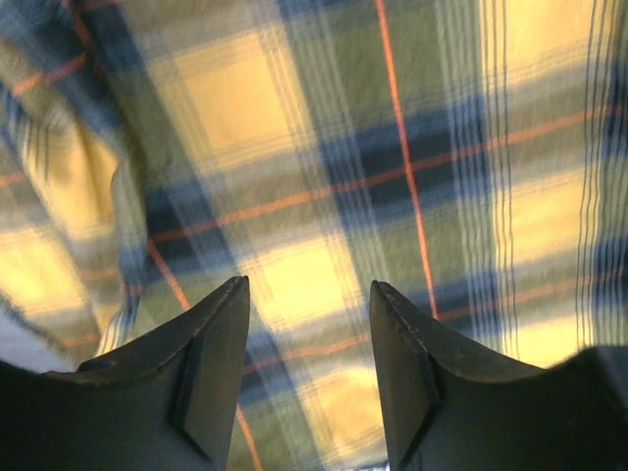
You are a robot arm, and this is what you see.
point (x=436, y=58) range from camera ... 179 mm
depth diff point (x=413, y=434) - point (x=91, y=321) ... -156 mm
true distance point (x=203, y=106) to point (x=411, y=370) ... 143 mm
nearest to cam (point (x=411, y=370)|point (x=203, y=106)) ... point (x=411, y=370)
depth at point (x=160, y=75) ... 175 mm
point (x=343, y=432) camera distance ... 287 mm
